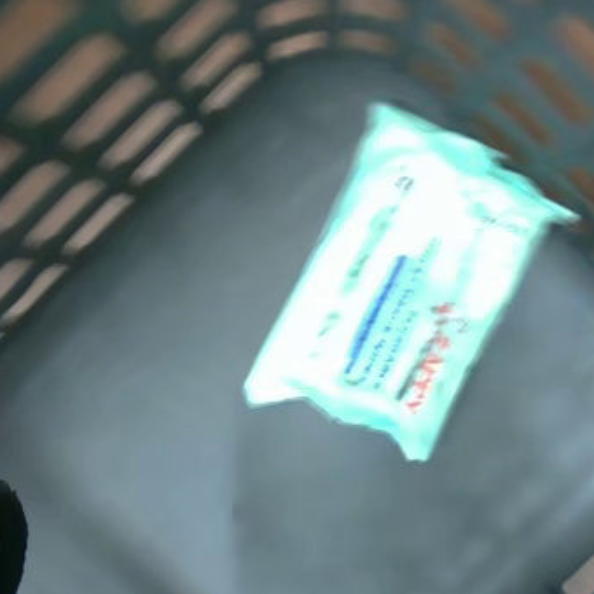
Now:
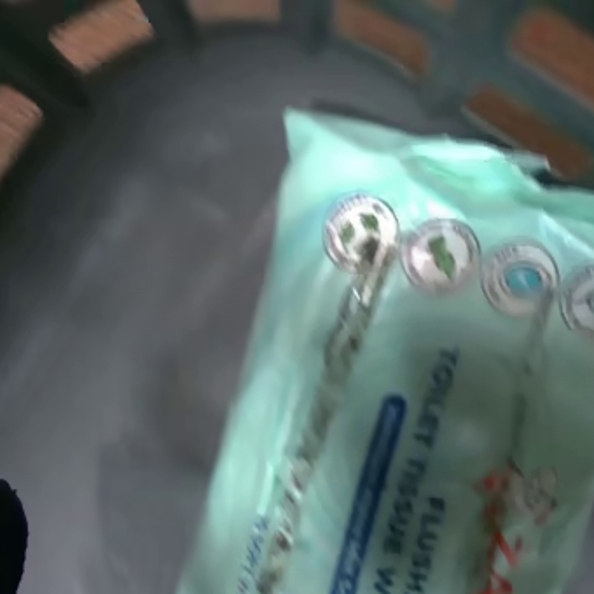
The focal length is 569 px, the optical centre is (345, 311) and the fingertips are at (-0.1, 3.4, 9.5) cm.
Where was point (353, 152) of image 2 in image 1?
[408, 131]
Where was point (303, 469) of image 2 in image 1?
[350, 281]
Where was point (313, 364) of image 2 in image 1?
[363, 231]
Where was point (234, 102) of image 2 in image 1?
[346, 91]
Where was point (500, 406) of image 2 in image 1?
[454, 271]
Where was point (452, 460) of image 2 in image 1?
[426, 292]
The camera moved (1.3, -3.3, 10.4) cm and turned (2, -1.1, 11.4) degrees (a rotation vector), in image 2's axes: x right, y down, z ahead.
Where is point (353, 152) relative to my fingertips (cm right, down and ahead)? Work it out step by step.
Same point in image 1: (408, 131)
Lens distortion: small
With the camera's turn undone = (408, 131) rotated by (-2, 1.1, -11.4) degrees = (384, 142)
Disparity in x = 384 - 353 = 31 px
Pixels from centre = 384 - 345 = 39 px
Depth = (focal length × move right - pixels from centre × move ahead) / disparity = (569 × 1.3 - 39 × 10.4) / 31 = (739.7 - 405.6) / 31 = 334.1 / 31 = 10.8 cm
Right of the camera = (x - centre x) × depth / focal length = (353 - 345) × 10.8 / 569 = 0.2 cm
Down from the camera = (y - centre y) × depth / focal length = (152 - 311) × 10.8 / 569 = -3.0 cm
Offset = (right, down, depth) - fingertips = (0.2, -3.0, 10.8) - (-0.1, 3.4, 9.5) = (0.3, -6.4, 1.3) cm
Would the fingertips close on that exact spot? no
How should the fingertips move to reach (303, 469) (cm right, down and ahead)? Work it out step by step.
Same point in image 1: (350, 281)
Lens distortion: small
With the camera's turn undone = (350, 281) rotated by (-2, 1.1, -11.4) degrees = (357, 299)
Disparity in y = 299 - 469 = -170 px
Pixels from centre = 299 - 311 = -12 px
Depth = (focal length × move down - pixels from centre × move ahead) / disparity = (569 × (-3.3) - (-12) × 10.4) / (-170) = (-1877.7 - (-124.8)) / (-170) = -1752.9 / (-170) = 10.3 cm
Right of the camera = (x - centre x) × depth / focal length = (303 - 345) × 10.3 / 569 = -0.8 cm
Down from the camera = (y - centre y) × depth / focal length = (469 - 311) × 10.3 / 569 = 2.9 cm
Offset = (right, down, depth) - fingertips = (-0.8, 2.9, 10.3) - (-0.1, 3.4, 9.5) = (-0.7, -0.5, 0.8) cm
Would the fingertips close on that exact spot? maybe
